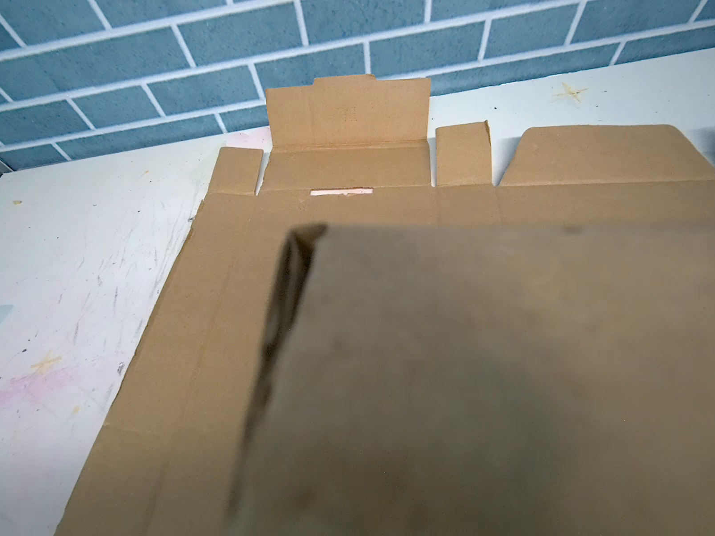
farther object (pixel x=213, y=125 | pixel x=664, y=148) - pixel x=213, y=125
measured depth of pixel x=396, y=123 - 292 mm
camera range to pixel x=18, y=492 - 169 mm
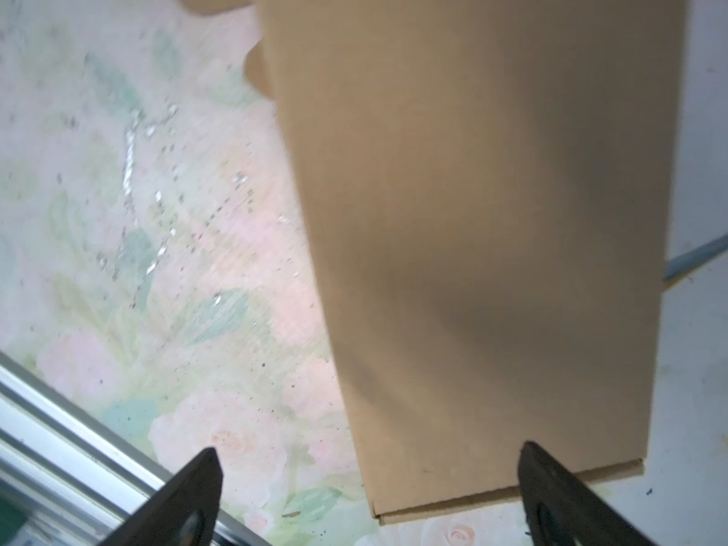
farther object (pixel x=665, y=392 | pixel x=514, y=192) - pixel x=665, y=392
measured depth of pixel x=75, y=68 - 162 mm
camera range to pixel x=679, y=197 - 193 mm
